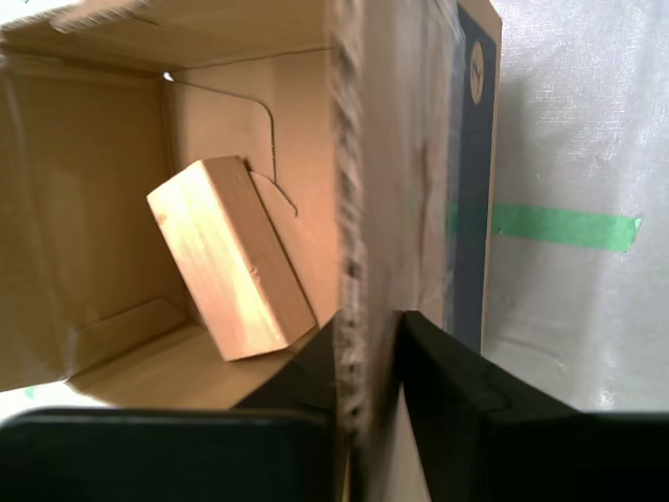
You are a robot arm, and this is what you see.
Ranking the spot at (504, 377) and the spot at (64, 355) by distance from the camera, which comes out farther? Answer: spot at (64, 355)
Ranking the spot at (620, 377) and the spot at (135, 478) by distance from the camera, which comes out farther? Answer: spot at (620, 377)
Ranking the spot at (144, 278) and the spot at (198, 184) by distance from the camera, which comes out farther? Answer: spot at (144, 278)
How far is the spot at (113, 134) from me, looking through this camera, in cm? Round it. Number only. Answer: 23
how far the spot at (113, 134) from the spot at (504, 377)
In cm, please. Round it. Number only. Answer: 25
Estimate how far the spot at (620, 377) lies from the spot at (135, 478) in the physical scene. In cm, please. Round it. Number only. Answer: 24
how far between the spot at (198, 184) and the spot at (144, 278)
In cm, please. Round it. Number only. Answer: 9
